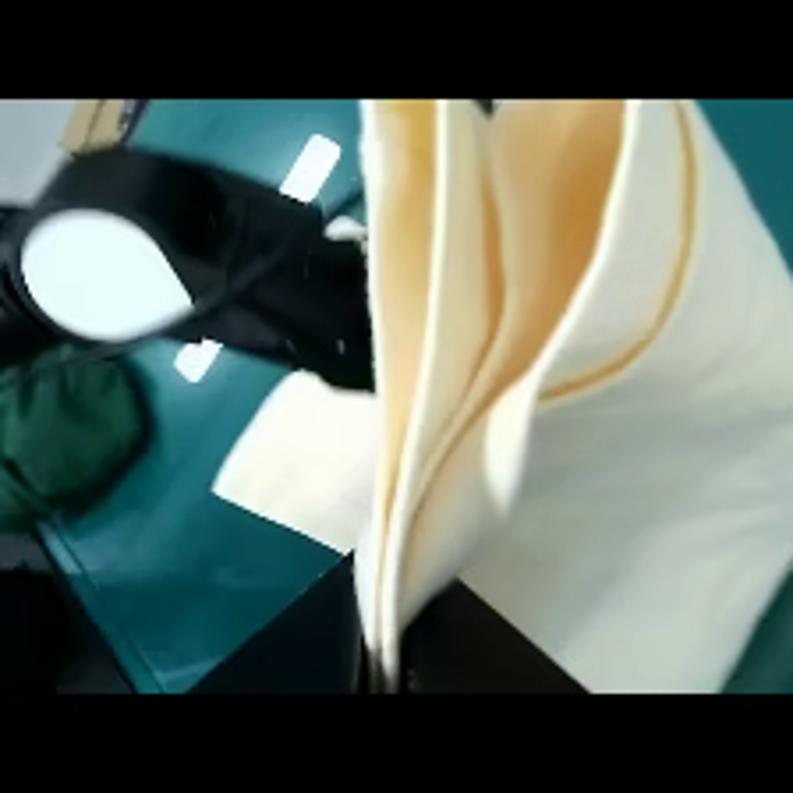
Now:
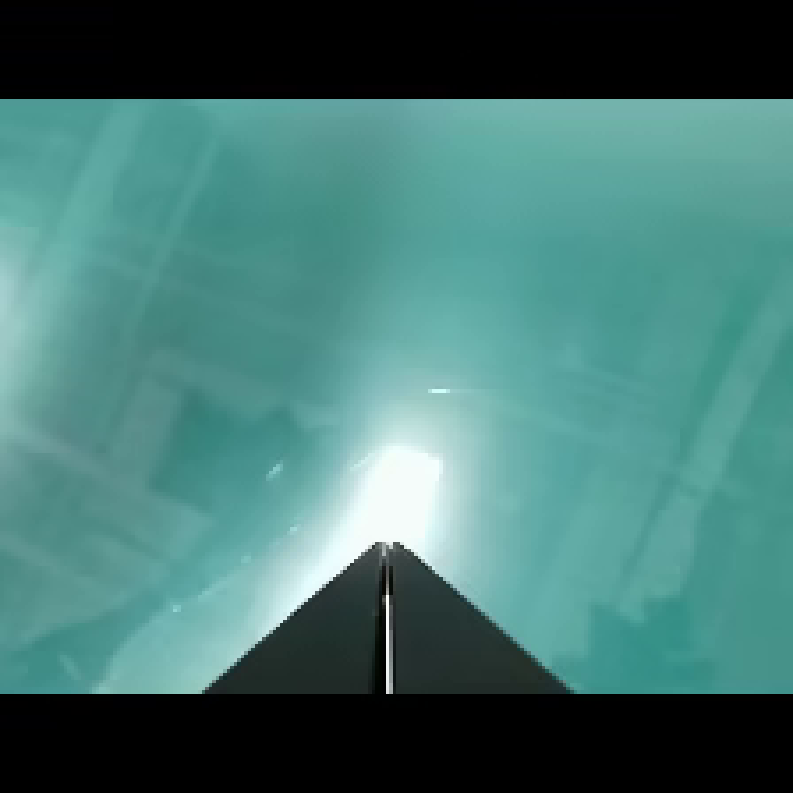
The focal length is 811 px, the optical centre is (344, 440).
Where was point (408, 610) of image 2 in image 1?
on the gripper
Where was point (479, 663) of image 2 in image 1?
on the gripper
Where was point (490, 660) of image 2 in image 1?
on the gripper
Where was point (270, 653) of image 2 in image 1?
on the gripper
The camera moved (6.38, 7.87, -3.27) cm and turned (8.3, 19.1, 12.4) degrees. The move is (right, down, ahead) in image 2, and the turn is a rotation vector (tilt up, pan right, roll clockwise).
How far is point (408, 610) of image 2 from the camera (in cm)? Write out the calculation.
Same point in image 1: it moves with the camera, so can't triangulate
Depth ≈ 13.1 cm
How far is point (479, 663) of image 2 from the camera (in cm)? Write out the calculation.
Same point in image 1: it moves with the camera, so can't triangulate
Depth ≈ 11.1 cm
